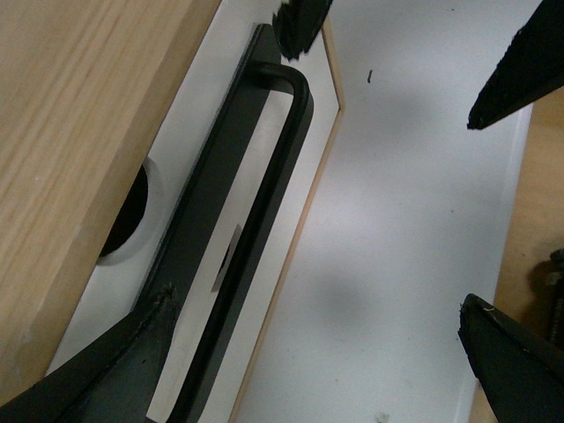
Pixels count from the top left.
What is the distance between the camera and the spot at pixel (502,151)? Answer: 289 mm.
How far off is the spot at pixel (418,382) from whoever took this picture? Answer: 255 mm.
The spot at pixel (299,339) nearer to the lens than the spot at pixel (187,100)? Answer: Nope.
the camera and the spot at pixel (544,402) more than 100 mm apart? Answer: Nope.
